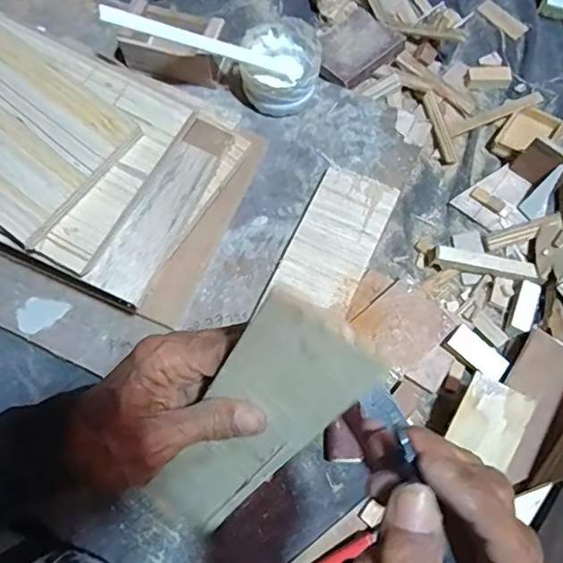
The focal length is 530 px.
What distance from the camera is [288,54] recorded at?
610 mm

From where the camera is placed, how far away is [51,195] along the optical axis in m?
0.454

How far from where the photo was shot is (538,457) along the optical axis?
0.483 meters

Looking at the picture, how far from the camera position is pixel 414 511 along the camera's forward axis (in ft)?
0.614

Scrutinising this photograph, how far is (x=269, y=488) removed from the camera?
512 mm

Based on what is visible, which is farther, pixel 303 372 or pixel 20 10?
pixel 20 10

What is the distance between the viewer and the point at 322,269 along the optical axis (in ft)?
1.742

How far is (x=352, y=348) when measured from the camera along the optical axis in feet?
0.709

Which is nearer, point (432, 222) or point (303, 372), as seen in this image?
point (303, 372)

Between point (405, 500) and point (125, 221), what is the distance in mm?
370

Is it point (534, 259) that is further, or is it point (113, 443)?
point (534, 259)

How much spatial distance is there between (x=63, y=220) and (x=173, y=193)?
0.100m

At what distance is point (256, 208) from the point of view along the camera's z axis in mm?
570

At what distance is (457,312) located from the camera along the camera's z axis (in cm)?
56.3

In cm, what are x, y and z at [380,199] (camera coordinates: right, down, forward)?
(10.3, -8.5, 55.3)

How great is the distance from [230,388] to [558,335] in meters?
0.417

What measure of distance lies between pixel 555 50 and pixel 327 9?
298mm

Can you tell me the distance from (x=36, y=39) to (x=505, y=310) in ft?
1.808

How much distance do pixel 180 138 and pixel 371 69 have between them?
280mm

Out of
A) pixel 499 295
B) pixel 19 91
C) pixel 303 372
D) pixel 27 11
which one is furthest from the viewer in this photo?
pixel 27 11

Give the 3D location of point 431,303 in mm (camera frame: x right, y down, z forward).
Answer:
(156, 23, 550)

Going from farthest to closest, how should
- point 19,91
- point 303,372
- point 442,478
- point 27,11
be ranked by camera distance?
point 27,11 > point 19,91 > point 303,372 > point 442,478

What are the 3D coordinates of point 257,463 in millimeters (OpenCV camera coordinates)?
(-14, 108, 313)
